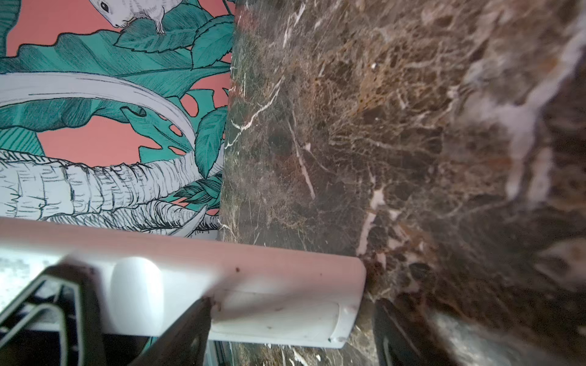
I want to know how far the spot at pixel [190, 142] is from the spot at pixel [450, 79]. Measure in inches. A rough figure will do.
20
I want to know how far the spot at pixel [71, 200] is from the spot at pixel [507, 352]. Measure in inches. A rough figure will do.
24
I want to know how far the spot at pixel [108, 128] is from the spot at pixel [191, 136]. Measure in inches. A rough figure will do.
6
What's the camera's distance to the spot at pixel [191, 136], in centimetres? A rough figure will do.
49
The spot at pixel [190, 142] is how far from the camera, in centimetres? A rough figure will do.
49
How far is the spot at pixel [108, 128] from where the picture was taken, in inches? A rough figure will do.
16
